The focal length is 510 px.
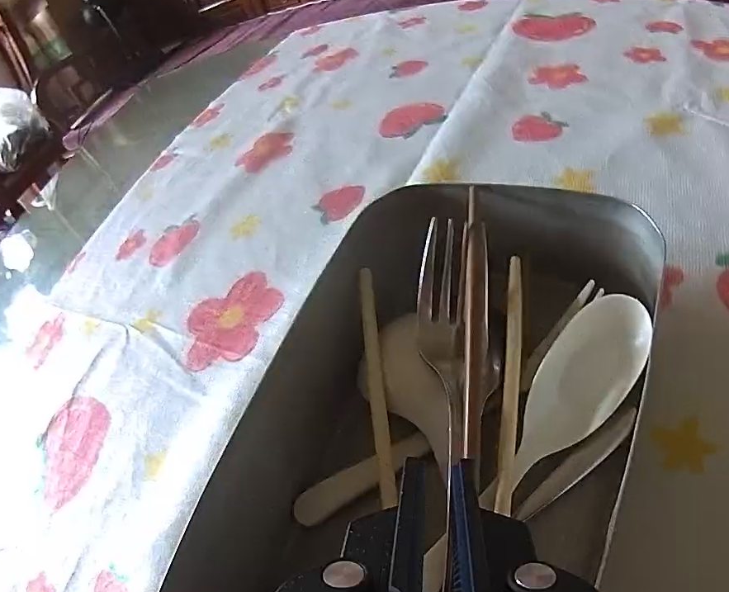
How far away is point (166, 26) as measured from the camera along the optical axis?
159.5cm

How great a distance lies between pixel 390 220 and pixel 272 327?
0.093m

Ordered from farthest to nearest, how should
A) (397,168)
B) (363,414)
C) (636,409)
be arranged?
(397,168) → (363,414) → (636,409)

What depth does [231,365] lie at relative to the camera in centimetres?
26.4

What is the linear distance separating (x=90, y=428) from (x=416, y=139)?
0.945ft

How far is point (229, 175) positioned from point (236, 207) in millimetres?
56

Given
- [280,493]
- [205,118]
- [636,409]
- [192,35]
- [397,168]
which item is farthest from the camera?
[192,35]

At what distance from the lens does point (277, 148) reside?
0.411 meters

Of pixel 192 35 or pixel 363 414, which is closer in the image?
pixel 363 414

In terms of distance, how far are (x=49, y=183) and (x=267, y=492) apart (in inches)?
30.16

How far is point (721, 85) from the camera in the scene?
0.281 m

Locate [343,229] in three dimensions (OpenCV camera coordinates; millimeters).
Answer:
(-13, -40, 304)

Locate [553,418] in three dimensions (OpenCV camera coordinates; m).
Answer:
(0.065, 0.042, 0.162)

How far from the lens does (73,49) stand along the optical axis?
1.409 m

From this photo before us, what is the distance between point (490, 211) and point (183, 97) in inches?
23.73

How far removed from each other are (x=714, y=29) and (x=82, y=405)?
1.958 feet

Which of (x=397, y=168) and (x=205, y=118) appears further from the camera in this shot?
(x=205, y=118)

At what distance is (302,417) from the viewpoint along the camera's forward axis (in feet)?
0.625

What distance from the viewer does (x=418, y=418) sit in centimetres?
18.1

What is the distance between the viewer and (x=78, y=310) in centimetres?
38.0

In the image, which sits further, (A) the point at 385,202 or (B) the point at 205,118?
(B) the point at 205,118

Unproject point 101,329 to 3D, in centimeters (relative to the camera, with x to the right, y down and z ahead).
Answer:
(-19.8, 2.0, 34.5)

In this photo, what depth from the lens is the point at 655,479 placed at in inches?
5.90
